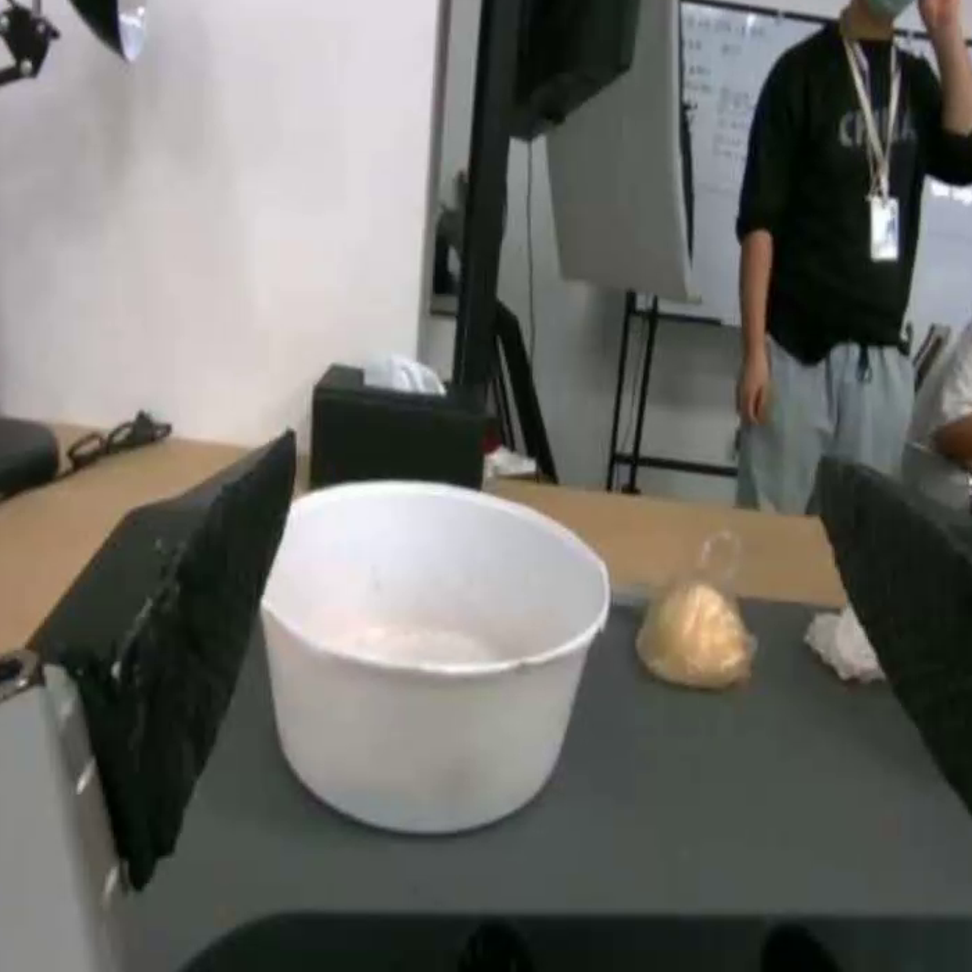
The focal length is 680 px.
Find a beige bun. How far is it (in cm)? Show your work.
Location: (698, 631)
Edge pixels: (638, 634), (750, 634)
Size in pixels = 750 - 638 = 112 px
Physical size ≈ 8.8 cm
Depth = focal length × physical size / size in pixels = 680 × 8.8 / 112 = 53.4 cm
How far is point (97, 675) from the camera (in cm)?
7.5
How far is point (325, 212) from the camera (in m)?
0.833
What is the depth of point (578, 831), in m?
0.392
